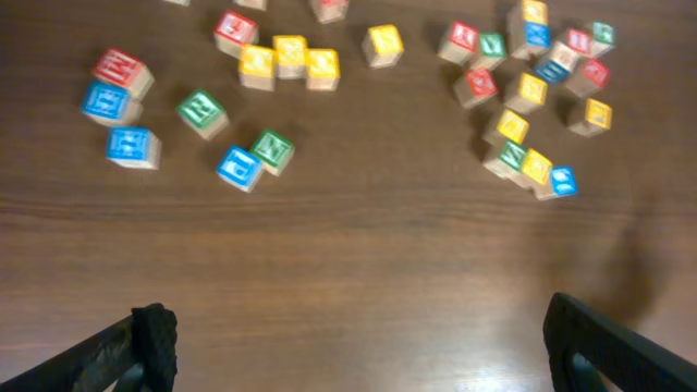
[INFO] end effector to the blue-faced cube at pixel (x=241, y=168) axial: 235 millimeters.
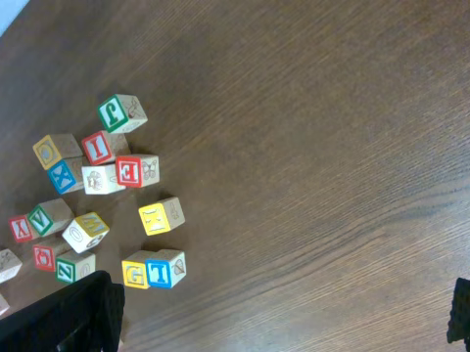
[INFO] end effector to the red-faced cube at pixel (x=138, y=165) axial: 223 millimeters.
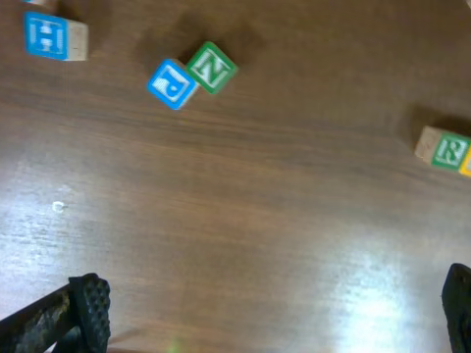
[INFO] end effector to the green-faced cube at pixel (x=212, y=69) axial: 195 millimeters.
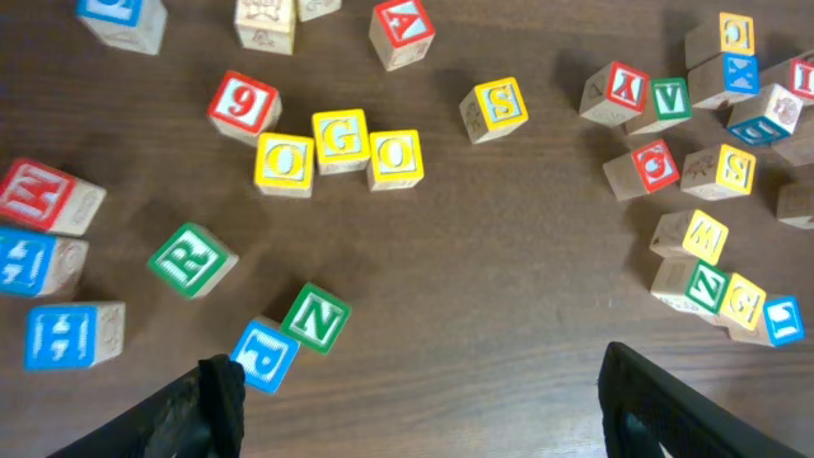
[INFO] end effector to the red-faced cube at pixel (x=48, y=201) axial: 124 millimeters.
